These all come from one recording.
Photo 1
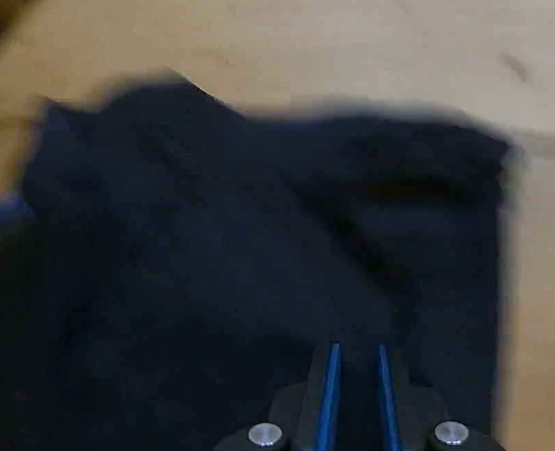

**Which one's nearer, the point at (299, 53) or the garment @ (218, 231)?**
the garment @ (218, 231)

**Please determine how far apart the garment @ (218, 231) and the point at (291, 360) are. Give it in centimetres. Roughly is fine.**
around 6cm

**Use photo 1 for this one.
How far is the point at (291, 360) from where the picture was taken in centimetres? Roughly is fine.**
around 16cm

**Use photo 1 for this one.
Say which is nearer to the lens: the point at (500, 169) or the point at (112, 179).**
the point at (500, 169)

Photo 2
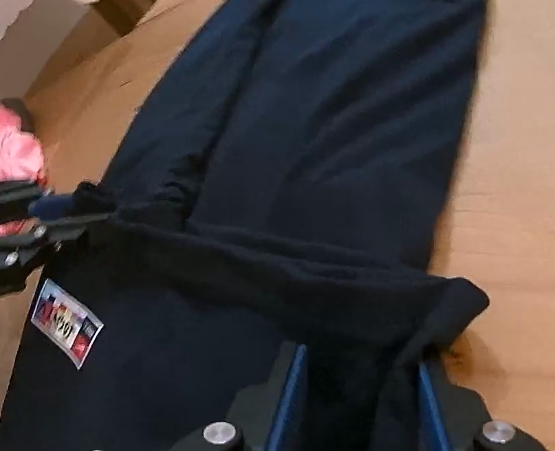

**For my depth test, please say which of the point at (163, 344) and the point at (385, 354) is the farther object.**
the point at (163, 344)

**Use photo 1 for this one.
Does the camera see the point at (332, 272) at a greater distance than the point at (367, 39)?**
no

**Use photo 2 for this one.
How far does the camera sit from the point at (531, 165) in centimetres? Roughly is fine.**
around 14cm

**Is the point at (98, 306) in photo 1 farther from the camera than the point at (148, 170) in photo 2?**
no

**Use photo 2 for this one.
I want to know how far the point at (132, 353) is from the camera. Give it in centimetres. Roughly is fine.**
around 19cm

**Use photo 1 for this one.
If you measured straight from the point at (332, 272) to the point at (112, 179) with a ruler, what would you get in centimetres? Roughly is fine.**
around 12cm

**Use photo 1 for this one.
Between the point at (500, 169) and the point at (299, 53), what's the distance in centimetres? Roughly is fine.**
around 14cm

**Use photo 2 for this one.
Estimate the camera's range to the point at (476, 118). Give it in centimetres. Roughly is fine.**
around 16cm

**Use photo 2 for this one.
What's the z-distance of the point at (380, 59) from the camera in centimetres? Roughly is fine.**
around 20cm

